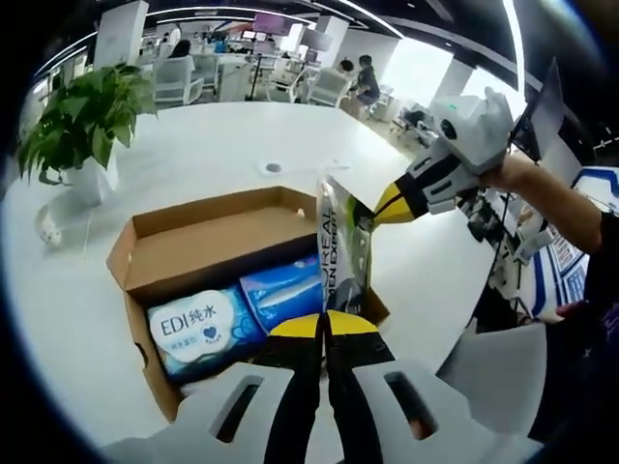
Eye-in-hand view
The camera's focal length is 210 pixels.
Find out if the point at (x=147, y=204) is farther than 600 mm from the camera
No
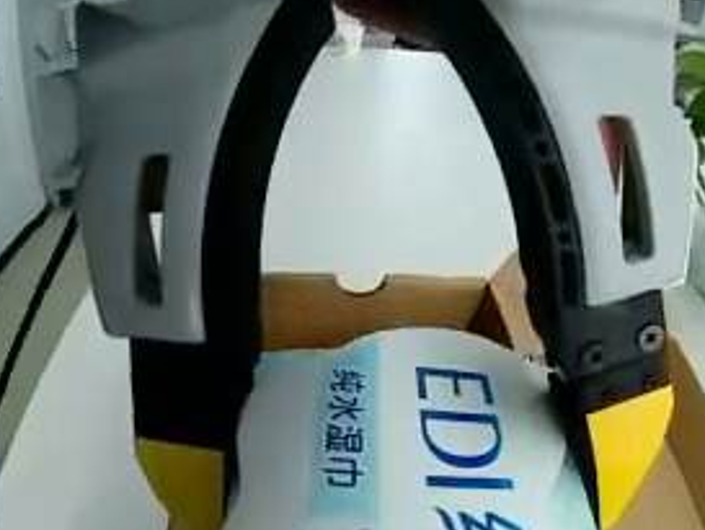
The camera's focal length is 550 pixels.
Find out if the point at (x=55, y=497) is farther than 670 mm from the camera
No
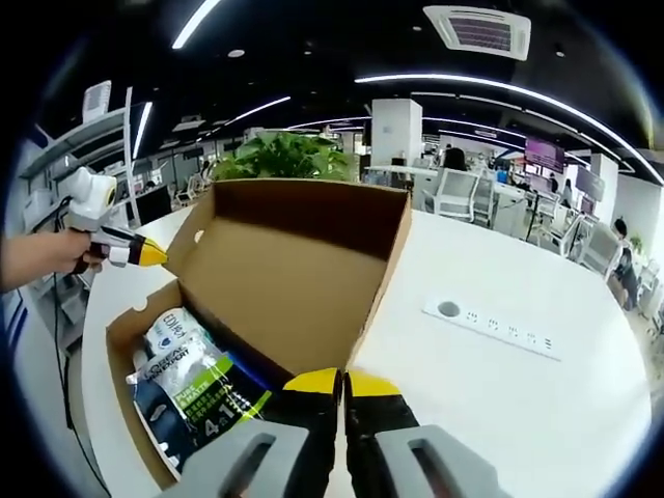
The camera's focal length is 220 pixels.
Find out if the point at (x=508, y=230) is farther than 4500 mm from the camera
No
